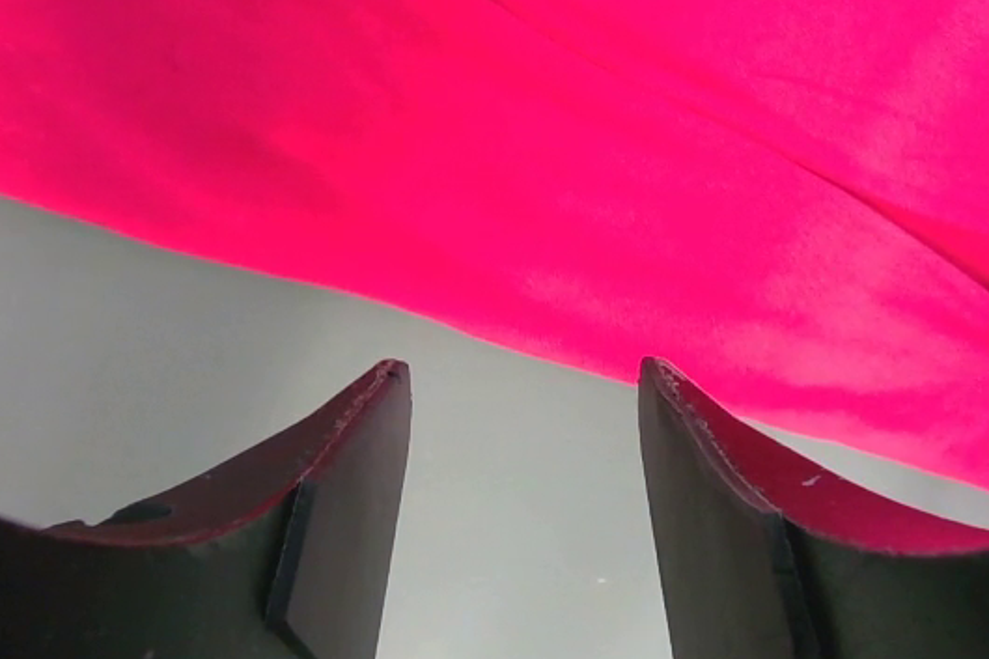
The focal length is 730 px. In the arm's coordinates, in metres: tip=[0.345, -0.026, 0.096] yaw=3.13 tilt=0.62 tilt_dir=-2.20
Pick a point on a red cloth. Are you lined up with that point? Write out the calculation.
Red cloth: pixel (741, 109)
Going straight down, the gripper lands at: (423, 257)
Error right in the image ≈ 0.106 m
Error up in the image ≈ 0.038 m
Image right, in the arm's axes = (cos(yaw), sin(yaw)) = (cos(3.13), sin(3.13)) = (-1.000, 0.012)
Image up, in the arm's axes = (-sin(yaw), cos(yaw)) = (-0.012, -1.000)
Move = error right × image right + error up × image up = 0.106 × (-1.000, 0.012) + 0.038 × (-0.012, -1.000) = (-0.106, -0.037) m
Goal = tip + move = (0.345, -0.026) + (-0.106, -0.037) = (0.239, -0.063) m
Length of the move = √((-0.106)² + (-0.037)²) = 0.112 m
Lined up (within 0.02 m)? 0.112 ≥ 0.02, so no
